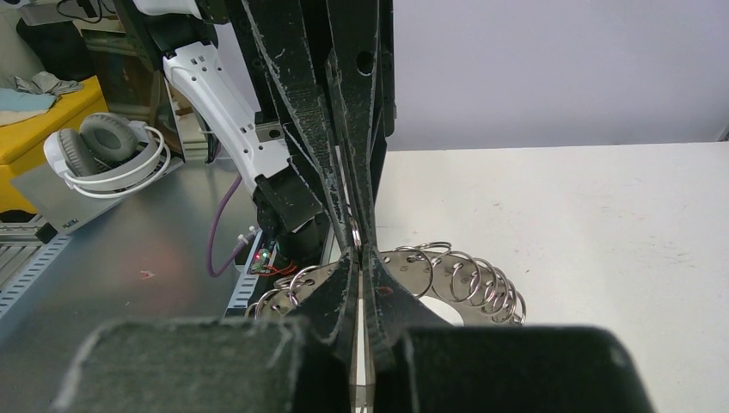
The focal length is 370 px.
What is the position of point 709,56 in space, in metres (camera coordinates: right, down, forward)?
(0.553, -0.246, 0.592)

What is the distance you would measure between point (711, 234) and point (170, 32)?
740 millimetres

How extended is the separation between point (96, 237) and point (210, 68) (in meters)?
0.397

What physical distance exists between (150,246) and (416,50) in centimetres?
55.6

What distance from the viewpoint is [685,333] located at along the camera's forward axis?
15.95 inches

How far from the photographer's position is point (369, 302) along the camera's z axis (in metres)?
0.091

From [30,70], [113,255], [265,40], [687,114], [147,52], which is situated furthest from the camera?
[30,70]

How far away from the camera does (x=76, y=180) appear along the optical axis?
64.5 cm

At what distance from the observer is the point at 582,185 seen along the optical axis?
1.954 feet

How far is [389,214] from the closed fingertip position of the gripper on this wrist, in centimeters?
45.1

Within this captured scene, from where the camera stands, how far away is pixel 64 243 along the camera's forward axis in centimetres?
63.3

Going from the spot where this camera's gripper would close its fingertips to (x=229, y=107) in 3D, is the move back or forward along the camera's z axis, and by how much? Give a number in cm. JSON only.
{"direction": "forward", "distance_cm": 30.0}

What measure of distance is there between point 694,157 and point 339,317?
78.1 cm

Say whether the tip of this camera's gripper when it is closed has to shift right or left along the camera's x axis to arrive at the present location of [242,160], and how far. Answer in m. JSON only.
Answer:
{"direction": "left", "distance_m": 0.147}

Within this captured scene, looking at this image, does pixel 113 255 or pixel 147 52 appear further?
pixel 113 255

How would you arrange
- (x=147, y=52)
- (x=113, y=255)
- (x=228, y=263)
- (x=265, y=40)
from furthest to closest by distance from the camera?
(x=113, y=255), (x=228, y=263), (x=147, y=52), (x=265, y=40)

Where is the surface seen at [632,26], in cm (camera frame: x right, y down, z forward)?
(41.8, -28.7, 57.6)

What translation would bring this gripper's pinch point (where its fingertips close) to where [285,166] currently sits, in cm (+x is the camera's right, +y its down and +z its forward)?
(-9.7, -7.1, 30.9)

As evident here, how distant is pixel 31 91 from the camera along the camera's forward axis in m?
2.138

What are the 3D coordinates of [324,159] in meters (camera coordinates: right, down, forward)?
(-0.017, -0.021, 0.155)

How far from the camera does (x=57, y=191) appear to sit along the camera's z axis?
70.6 centimetres

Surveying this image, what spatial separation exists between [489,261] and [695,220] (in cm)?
30.0

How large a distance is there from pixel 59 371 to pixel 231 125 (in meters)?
0.371

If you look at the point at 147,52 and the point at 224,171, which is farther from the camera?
the point at 224,171

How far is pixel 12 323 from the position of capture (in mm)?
517

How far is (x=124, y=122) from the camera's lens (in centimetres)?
74.7

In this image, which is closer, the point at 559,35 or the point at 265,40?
the point at 265,40
